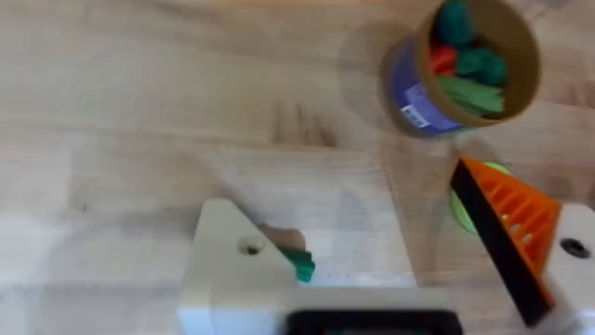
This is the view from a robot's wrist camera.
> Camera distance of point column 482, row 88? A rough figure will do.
39 cm.
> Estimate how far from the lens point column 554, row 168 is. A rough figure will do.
Maybe 49 cm.
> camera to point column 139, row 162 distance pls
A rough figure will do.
Close to 35 cm.
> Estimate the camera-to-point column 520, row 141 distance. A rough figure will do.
The depth is 49 cm.
